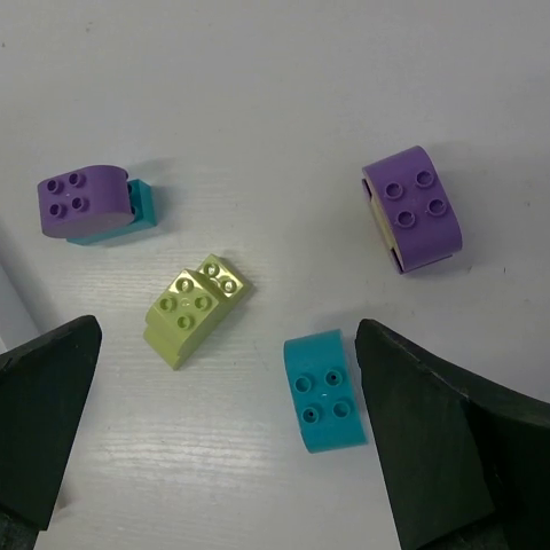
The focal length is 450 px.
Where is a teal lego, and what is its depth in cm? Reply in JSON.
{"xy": [315, 360], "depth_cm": 23.7}
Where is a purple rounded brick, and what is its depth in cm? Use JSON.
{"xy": [86, 201], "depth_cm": 27.6}
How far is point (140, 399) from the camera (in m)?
0.318
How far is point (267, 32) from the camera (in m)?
0.319
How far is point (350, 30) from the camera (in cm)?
30.5
